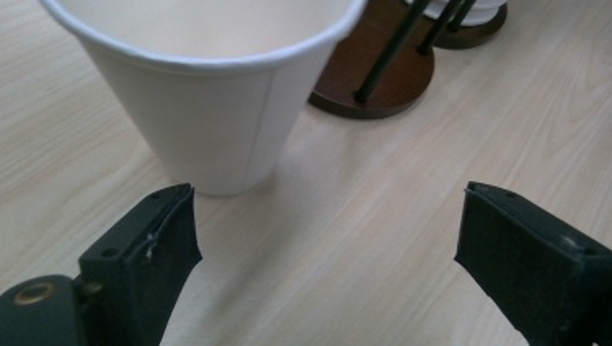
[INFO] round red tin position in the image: Can't see any round red tin.
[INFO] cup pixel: (201, 92)
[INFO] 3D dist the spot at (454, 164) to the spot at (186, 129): 0.164 m.
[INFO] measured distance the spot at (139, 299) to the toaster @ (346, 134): Toaster not found.
